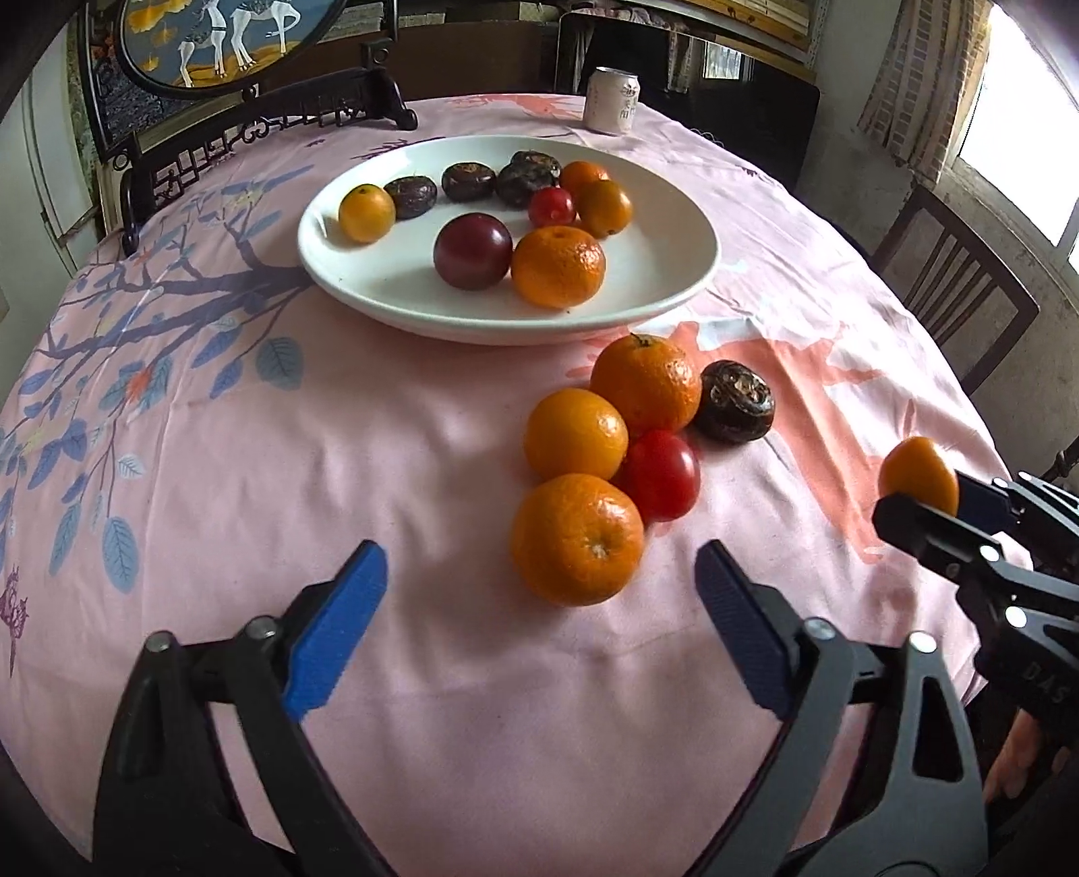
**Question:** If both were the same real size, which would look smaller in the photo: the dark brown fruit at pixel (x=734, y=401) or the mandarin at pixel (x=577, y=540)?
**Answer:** the dark brown fruit

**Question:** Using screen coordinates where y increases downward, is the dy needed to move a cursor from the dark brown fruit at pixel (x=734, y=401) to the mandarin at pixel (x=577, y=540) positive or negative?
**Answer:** positive

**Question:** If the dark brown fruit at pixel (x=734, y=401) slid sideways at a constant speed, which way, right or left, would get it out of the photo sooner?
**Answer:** right

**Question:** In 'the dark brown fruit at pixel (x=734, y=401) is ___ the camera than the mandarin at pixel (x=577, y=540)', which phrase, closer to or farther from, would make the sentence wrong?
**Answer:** closer to

